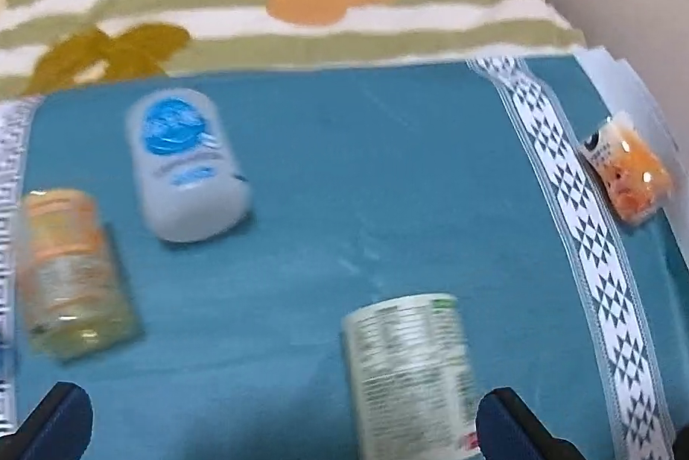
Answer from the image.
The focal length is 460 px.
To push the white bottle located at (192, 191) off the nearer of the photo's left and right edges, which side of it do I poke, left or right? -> right
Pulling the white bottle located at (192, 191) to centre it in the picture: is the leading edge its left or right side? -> right
